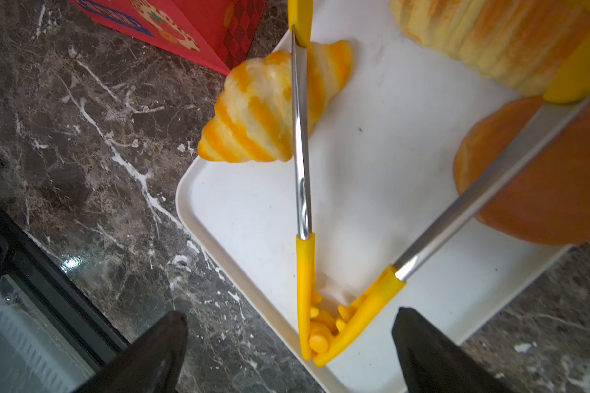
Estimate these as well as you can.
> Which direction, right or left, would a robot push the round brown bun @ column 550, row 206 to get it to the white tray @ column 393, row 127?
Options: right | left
left
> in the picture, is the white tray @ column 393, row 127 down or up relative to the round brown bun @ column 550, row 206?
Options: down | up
up
